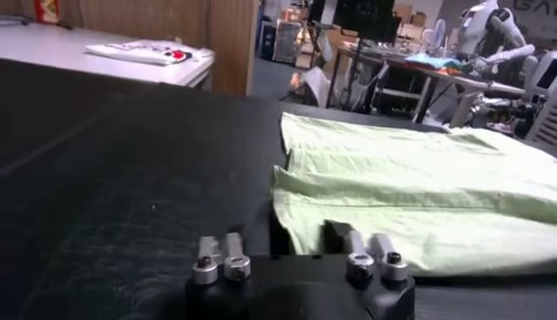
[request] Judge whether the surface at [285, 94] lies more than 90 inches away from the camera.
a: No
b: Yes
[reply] b: Yes
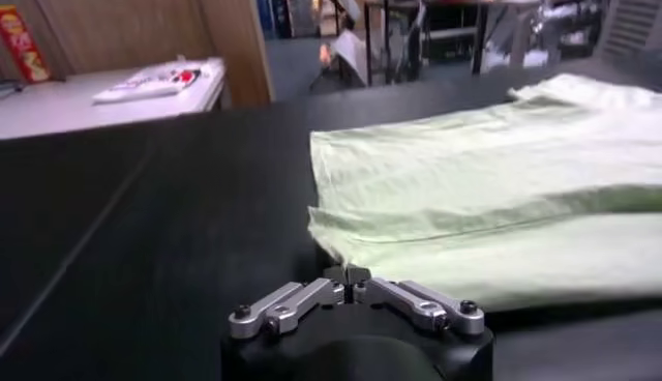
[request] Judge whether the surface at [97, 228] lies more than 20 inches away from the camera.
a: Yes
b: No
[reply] b: No
